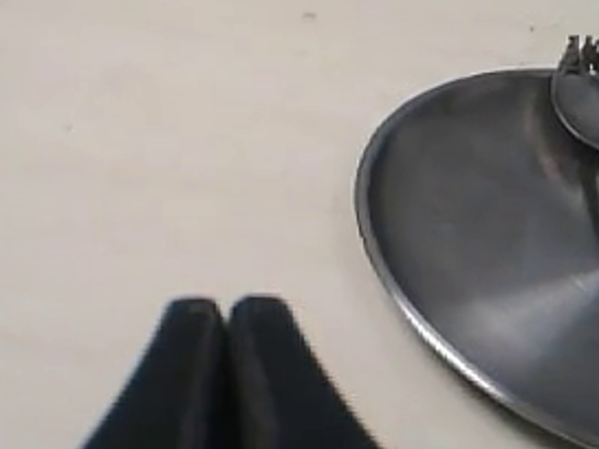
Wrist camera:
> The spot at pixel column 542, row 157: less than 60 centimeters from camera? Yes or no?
yes
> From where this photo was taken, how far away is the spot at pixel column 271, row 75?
48 centimeters
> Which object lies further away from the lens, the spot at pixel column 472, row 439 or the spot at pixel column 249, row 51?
the spot at pixel column 249, row 51
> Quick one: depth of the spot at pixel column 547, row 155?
45 centimeters
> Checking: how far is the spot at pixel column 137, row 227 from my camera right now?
39 centimeters
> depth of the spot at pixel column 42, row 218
39 centimeters
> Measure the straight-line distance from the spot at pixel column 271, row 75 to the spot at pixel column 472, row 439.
19 centimeters
